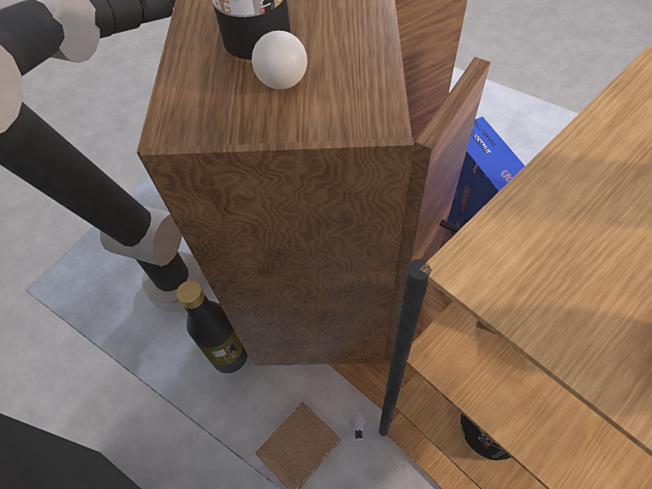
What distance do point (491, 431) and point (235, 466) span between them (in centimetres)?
110.1

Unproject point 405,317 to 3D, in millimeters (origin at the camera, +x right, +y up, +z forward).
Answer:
(58, -53, 363)

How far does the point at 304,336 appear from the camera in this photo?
0.686m

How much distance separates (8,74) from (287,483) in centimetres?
57.8

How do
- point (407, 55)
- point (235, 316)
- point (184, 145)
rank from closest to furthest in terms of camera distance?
point (184, 145), point (407, 55), point (235, 316)

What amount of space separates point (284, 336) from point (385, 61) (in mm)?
402

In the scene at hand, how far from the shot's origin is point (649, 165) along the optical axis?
0.346 meters

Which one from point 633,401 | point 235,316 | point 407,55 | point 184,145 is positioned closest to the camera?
point 633,401

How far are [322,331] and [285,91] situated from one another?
0.361 meters

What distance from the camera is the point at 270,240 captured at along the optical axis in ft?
1.562

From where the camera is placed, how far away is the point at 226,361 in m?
0.747

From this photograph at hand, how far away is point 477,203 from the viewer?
76.9cm

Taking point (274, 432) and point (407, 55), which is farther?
point (274, 432)

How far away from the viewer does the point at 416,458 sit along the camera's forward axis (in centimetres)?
70.5

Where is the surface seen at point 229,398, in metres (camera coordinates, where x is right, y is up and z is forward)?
(-0.149, -0.238, 0.771)

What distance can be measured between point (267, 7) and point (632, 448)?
1.488ft

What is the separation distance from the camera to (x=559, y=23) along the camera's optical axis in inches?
88.47

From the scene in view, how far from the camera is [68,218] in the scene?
1.817 m

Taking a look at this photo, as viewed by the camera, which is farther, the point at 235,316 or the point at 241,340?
the point at 241,340

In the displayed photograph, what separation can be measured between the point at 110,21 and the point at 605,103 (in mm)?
580

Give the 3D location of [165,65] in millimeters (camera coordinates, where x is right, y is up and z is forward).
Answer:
(-136, 152, 427)

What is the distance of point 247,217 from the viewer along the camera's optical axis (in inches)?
17.42

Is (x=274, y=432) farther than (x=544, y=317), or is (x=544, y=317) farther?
(x=274, y=432)
